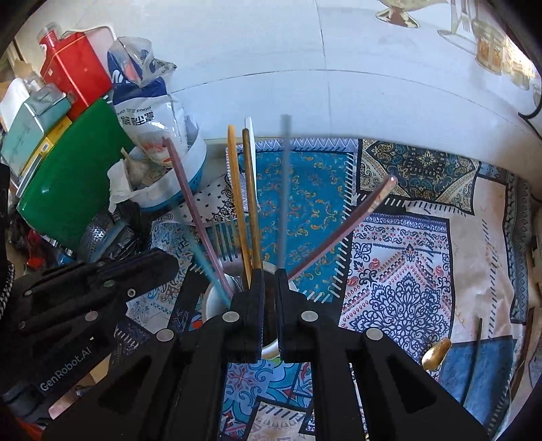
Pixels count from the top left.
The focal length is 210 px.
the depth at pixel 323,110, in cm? About 28.0 centimetres
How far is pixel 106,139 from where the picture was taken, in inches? About 12.3 inches
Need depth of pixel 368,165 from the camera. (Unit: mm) About 322 millimetres
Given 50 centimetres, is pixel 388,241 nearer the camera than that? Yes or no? Yes
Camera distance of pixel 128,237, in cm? About 30.3 centimetres
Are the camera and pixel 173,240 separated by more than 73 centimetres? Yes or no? No
